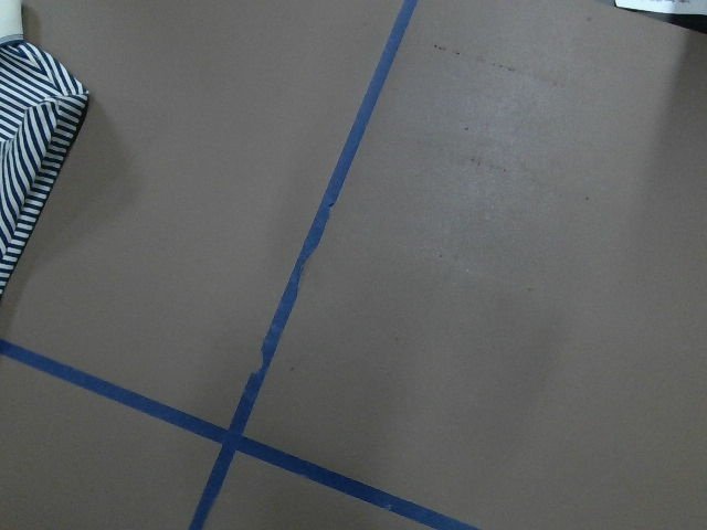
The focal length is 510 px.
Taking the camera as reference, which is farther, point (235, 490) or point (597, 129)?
point (597, 129)

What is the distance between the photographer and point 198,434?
34.5cm

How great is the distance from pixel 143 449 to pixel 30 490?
0.079 m

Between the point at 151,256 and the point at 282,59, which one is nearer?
the point at 151,256

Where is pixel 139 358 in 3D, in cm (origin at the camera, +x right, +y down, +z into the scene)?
(-15.0, 6.6, 35.6)

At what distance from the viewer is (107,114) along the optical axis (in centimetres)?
39.5

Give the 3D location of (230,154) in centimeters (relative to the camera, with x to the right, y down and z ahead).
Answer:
(-9.4, -8.2, 38.5)

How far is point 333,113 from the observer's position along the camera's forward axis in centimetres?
38.9

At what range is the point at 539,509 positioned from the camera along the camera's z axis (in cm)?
33.0

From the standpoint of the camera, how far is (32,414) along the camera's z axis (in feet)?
1.147

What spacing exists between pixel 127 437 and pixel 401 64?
33.5cm

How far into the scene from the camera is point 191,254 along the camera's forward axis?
0.370m

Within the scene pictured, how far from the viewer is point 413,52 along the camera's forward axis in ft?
1.301

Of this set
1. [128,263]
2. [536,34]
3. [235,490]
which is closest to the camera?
[235,490]

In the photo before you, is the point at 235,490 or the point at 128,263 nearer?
the point at 235,490

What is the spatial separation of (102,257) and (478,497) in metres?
0.310

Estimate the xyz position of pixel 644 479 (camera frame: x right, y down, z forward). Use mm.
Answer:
(189, 141, 332)

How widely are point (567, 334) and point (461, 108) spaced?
182 millimetres

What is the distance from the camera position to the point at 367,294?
0.360 meters

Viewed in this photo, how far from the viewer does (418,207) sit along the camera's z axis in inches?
14.65

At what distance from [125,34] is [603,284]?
16.22 inches

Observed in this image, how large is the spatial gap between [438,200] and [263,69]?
17.1 cm

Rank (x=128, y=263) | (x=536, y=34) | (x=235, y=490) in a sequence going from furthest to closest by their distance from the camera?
(x=536, y=34), (x=128, y=263), (x=235, y=490)
